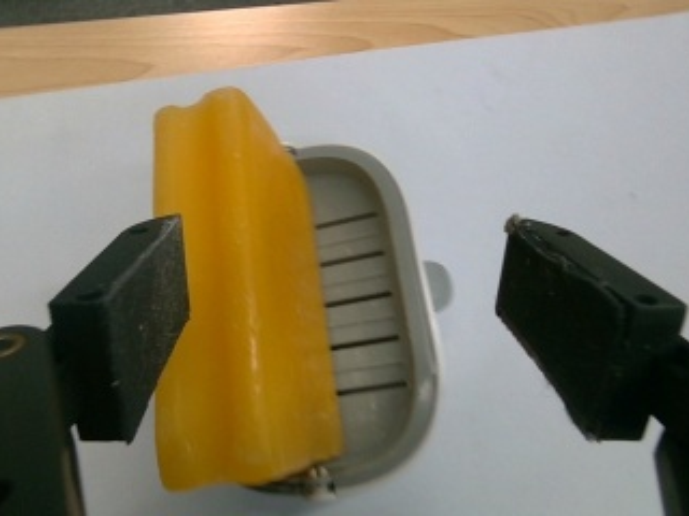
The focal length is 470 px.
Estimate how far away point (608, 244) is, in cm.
26.0
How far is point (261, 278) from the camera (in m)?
0.136
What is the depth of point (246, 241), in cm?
13.3
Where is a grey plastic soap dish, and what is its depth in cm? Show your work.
Location: (373, 274)
Edge pixels: (342, 489), (376, 160)
Size in the image = √((376 − 342)² + (489 − 160)²) = 331 px
True size ≈ 12.4 cm
Distance = focal length × true size / size in the image = 470 × 12.4 / 331 = 17.6 cm
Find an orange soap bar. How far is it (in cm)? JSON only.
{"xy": [248, 426], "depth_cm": 11.7}
